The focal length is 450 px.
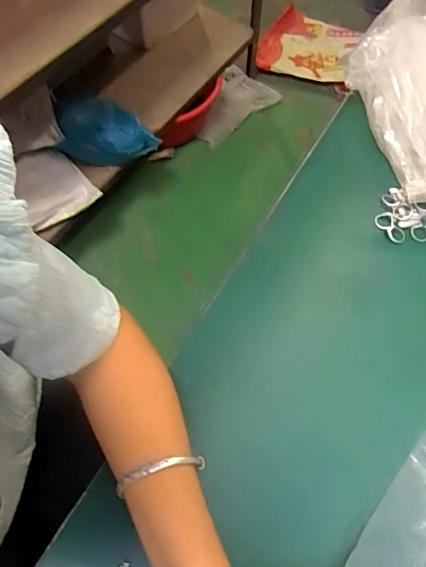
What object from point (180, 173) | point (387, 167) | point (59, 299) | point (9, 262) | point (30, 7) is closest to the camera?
point (9, 262)

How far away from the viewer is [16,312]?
10.04 inches

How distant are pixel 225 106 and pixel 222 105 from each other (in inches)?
0.49

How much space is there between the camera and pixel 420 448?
1.327 ft

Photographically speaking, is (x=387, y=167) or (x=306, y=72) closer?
(x=387, y=167)

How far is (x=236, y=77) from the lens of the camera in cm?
174.4

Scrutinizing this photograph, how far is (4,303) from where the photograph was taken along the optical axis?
25.0cm

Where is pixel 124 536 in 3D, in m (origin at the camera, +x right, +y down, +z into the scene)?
(-0.071, 0.202, 0.360)

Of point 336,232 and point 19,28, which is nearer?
point 336,232

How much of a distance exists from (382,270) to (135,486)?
0.353 meters

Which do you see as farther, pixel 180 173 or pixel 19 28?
pixel 180 173

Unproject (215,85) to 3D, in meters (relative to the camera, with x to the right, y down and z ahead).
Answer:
(0.007, -0.652, 1.481)

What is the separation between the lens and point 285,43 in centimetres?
186.4

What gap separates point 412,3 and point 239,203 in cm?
69.5

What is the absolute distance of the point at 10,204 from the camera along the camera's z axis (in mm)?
239

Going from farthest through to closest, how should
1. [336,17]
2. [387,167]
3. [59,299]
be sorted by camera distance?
[336,17] > [387,167] > [59,299]

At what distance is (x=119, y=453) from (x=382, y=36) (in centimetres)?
56.3

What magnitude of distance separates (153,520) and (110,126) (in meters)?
1.084

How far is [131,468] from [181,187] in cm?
121.1

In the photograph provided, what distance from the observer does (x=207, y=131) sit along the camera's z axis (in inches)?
64.68

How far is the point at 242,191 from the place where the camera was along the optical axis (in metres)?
1.404

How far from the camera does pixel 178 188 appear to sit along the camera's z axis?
4.689ft

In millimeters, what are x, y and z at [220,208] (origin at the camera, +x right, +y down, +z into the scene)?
(22, -226, 1359)
